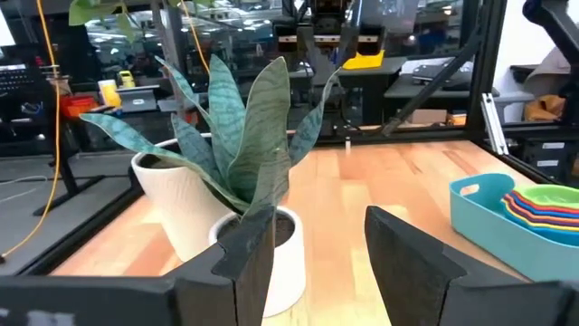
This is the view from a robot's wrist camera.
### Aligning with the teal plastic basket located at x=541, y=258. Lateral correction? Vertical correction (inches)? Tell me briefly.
The move is 8.9 inches right and 4.7 inches down.

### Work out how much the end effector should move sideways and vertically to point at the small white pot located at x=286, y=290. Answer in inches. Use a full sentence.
Move 0.6 inches left and 6.0 inches down to align with the small white pot located at x=286, y=290.

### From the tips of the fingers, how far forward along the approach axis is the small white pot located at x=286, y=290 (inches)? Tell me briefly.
5.0 inches.

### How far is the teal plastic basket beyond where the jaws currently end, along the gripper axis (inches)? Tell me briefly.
5.2 inches more.

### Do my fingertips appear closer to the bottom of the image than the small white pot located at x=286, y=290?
No.

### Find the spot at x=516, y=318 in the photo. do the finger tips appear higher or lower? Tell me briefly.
The finger tips are higher in the photo.

